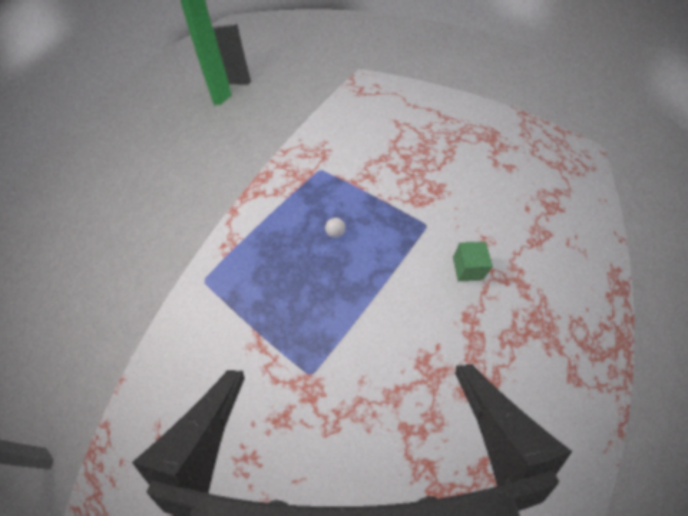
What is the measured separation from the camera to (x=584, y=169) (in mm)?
487

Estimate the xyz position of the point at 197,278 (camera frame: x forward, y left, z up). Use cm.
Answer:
(39.8, 20.7, -2.9)

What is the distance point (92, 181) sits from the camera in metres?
1.835

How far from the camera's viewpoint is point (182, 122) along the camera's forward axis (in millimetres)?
2084

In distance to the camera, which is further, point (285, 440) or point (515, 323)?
point (515, 323)

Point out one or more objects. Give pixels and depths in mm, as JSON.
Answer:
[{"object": "block", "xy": [472, 261], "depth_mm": 348}, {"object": "ball", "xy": [336, 228], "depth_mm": 398}]

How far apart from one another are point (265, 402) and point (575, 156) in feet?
2.398

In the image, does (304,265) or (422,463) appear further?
(304,265)

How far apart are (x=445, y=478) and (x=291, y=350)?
22.7 centimetres

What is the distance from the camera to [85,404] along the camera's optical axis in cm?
98.8

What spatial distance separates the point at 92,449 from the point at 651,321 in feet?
7.107

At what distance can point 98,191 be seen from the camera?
175.5 cm

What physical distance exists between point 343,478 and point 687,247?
2.776 metres

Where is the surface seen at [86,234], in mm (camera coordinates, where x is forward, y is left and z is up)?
(1539, 1722, 157)

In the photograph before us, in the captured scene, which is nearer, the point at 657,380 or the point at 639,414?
the point at 639,414

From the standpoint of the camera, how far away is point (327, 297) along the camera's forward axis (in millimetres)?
374

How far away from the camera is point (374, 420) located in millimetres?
296

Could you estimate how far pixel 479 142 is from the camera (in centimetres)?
52.3
